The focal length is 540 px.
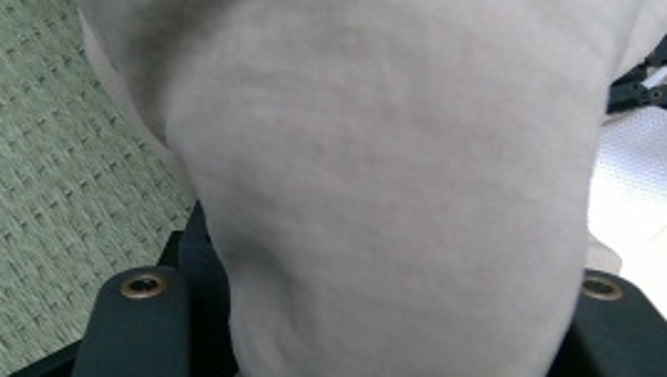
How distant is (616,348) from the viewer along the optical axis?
0.224ft

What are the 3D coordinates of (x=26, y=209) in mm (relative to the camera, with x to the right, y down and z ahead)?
(-185, 13, 313)

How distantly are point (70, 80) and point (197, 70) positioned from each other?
32.3 centimetres

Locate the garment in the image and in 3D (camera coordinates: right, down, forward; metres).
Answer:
(378, 152), at (0.005, -0.004, 0.057)

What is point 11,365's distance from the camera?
28.8 cm

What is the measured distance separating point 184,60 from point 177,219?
0.896ft

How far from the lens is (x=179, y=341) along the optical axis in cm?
6.8

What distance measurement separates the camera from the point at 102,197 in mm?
321

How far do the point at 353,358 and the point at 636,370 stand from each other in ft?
0.110

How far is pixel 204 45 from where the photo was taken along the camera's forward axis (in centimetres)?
6.0

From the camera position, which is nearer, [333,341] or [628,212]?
[333,341]

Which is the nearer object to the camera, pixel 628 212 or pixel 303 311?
pixel 303 311

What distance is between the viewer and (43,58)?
342 mm

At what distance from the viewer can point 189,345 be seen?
0.068 meters

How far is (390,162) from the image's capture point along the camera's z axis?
58mm

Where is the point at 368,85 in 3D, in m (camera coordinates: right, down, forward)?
(0.004, -0.011, 0.056)

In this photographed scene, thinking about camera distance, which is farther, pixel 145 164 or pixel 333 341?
pixel 145 164

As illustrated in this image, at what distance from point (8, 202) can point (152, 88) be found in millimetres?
303
